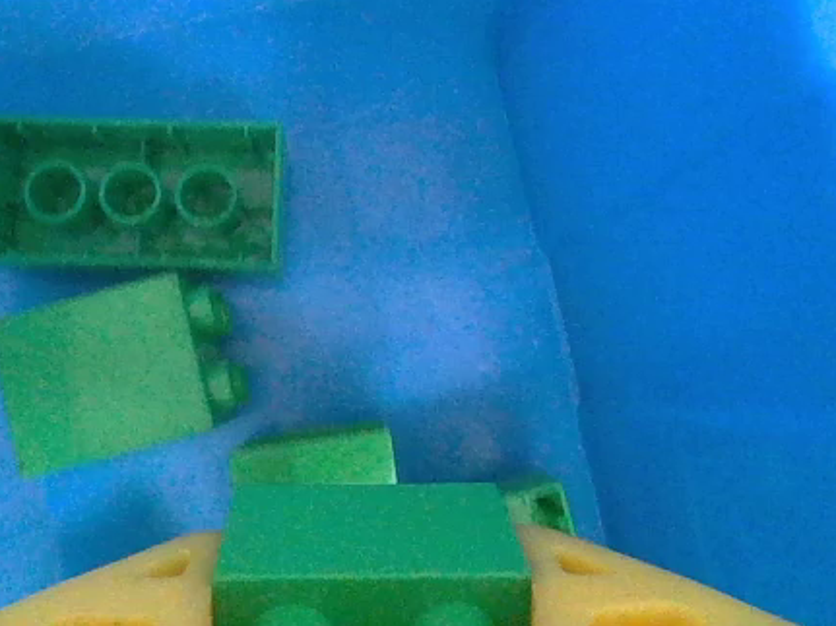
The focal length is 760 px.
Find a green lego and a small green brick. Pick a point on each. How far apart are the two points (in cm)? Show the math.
Green lego: pixel (76, 192), depth ~ 16.7 cm
Small green brick: pixel (536, 500), depth ~ 16.0 cm
Gap in the image plane ~ 11.9 cm
Depth gap = 16.7 - 16.0 = 0.7 cm
Total distance = sqrt(gap in the image plane**2 + depth gap**2) = sqrt(11.9**2 + 0.7**2) = 11.9 cm
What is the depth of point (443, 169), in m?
0.18
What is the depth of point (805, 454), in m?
0.09
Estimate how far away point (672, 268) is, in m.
0.12
